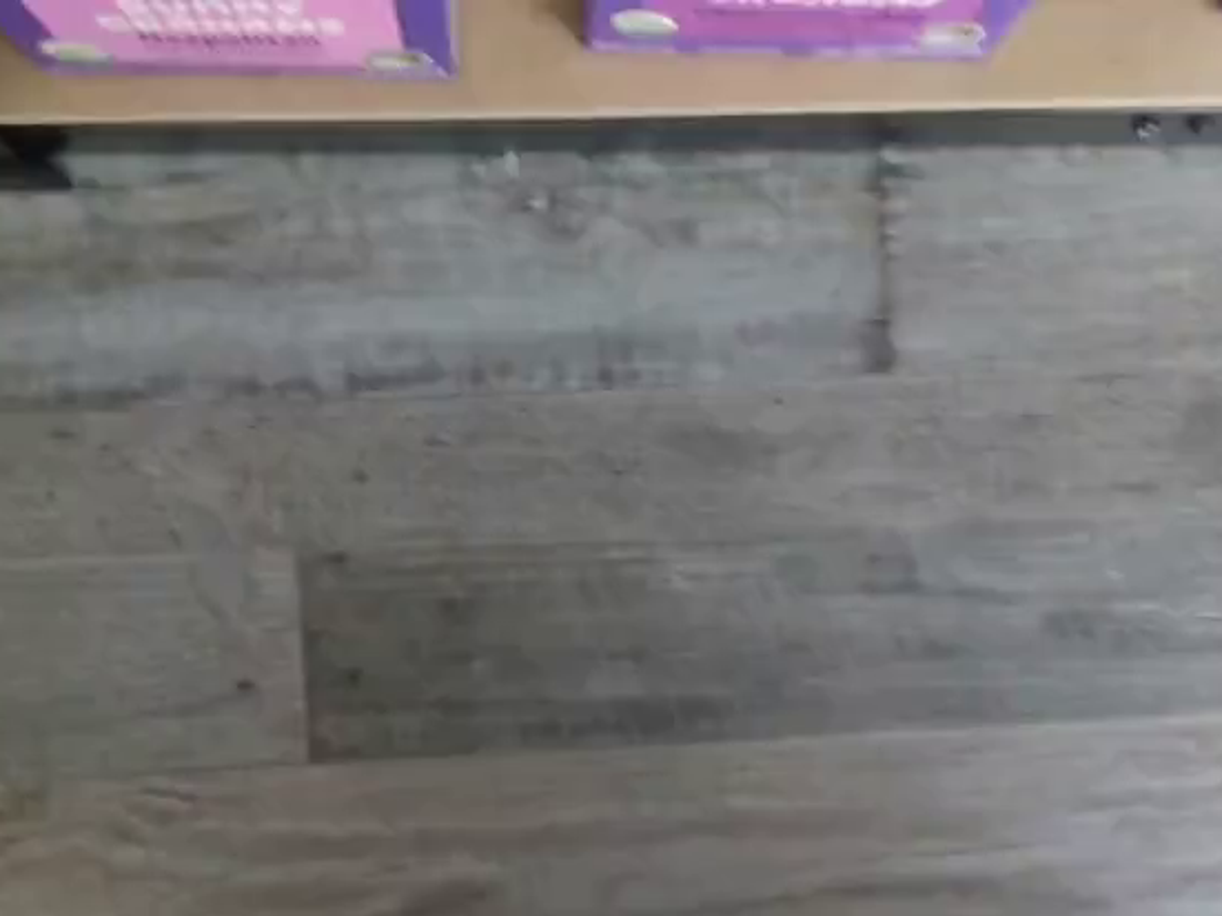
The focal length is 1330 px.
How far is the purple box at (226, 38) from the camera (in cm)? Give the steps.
Real size: about 13.6 cm
Edges: (12, 38), (453, 38)
Size in pixels = 453 - 12 = 441 px
Depth = focal length * real size / size in pixels = 1330 * 13.6 / 441 = 41.0 cm
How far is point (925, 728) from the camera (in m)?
0.53
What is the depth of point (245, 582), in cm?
52.6
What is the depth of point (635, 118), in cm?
47.5
